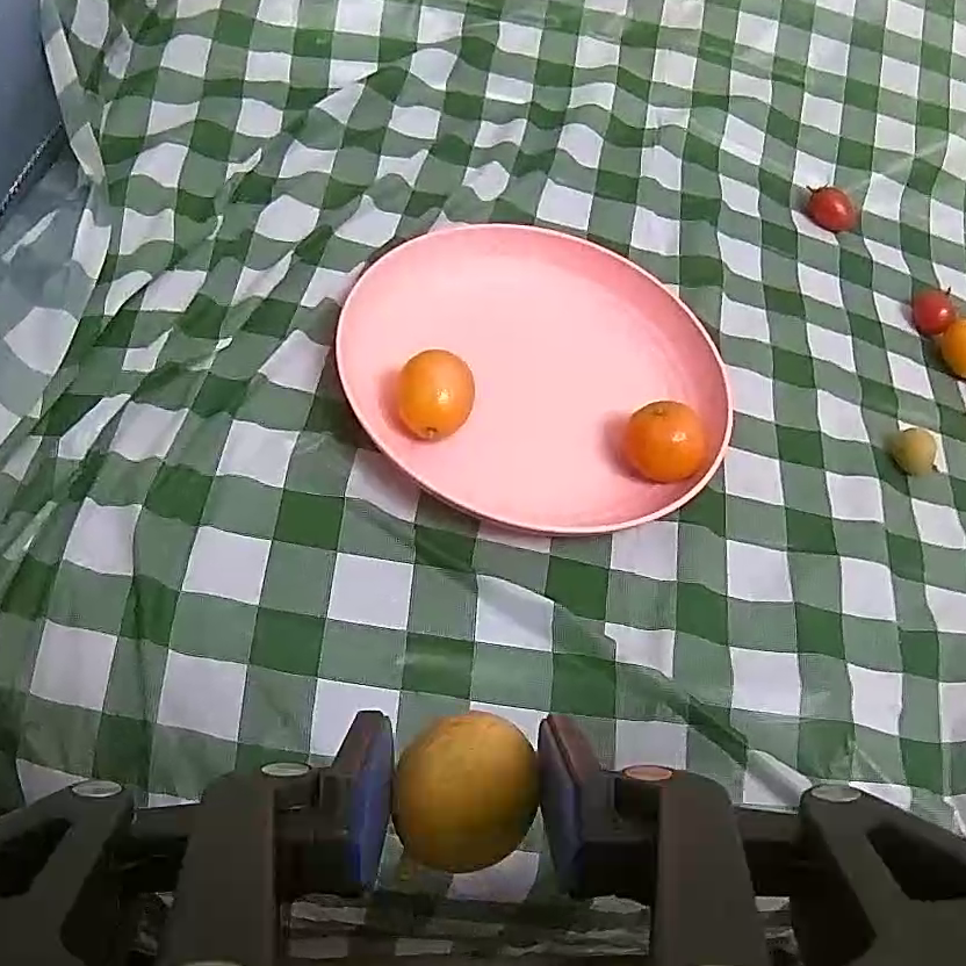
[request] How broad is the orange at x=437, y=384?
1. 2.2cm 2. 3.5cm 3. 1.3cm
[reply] 2
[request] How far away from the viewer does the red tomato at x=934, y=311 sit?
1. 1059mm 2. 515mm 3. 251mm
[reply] 2
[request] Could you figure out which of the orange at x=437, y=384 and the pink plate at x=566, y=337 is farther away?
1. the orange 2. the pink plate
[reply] 2
